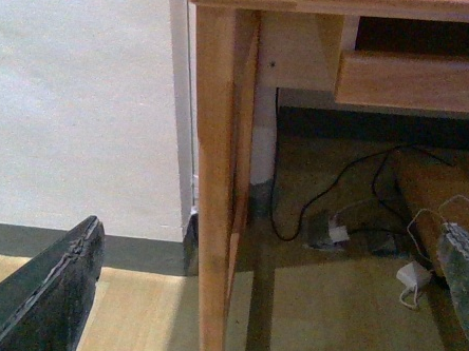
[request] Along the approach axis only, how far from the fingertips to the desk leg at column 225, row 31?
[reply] Around 30.9 centimeters to go.
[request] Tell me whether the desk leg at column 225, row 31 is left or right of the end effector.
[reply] My answer: left.
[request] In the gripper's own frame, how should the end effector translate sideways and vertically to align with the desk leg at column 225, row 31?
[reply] The gripper should go 1.5 centimeters left and 3.1 centimeters down.
